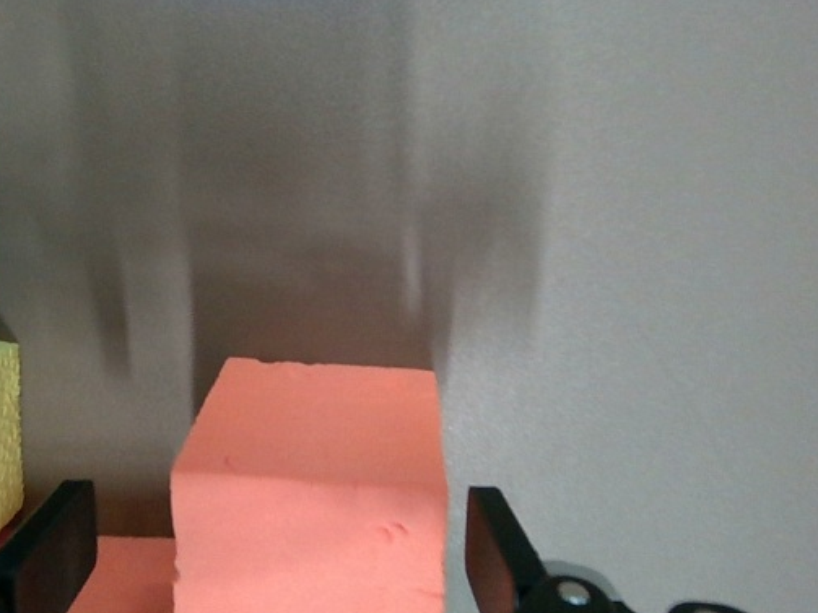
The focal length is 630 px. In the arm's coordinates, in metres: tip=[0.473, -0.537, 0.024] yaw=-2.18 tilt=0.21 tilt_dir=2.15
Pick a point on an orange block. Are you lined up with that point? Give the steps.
Orange block: at (311, 485)
Spot straight below the gripper: (282, 518)
Gap right in the picture ≈ 0.011 m
Gap up in the picture ≈ 0.028 m
Picture right, in the arm's axes = (cos(yaw), sin(yaw)) = (cos(-2.18), sin(-2.18)) = (-0.572, -0.820)
Picture up, in the arm's axes = (-sin(yaw), cos(yaw)) = (0.820, -0.572)
Move = gap right * picture right + gap up * picture up = 0.011 * (-0.572, -0.820) + 0.028 * (0.820, -0.572) = (0.017, -0.025) m
Target = tip + move = (0.473, -0.537) + (0.017, -0.025) = (0.490, -0.562) m
Distance to move = sqrt(0.017^2 + (-0.025)^2) = 0.030 m
Lined up (within 0.02 m)? 0.030 >= 0.02, so no
